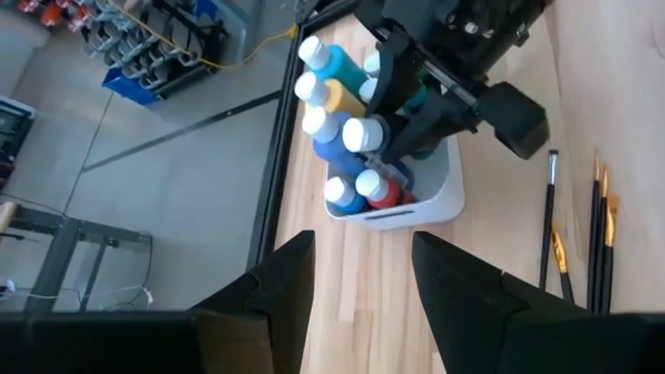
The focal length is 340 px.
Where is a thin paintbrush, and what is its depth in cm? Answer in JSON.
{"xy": [596, 161], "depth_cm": 30.8}
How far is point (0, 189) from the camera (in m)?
4.967
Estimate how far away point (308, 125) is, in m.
0.311
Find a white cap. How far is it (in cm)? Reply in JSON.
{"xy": [364, 130], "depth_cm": 27.4}
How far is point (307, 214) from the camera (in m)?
0.500
